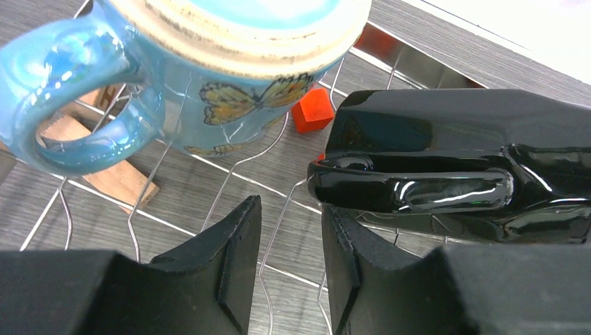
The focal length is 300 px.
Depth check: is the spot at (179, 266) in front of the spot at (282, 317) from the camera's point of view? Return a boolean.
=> true
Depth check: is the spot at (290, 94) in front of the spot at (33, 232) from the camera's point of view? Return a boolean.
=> true
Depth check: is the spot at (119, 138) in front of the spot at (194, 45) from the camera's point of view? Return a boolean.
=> false
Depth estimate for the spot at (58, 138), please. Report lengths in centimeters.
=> ~19.4 cm
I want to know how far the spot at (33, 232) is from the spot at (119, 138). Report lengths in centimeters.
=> ~10.7 cm
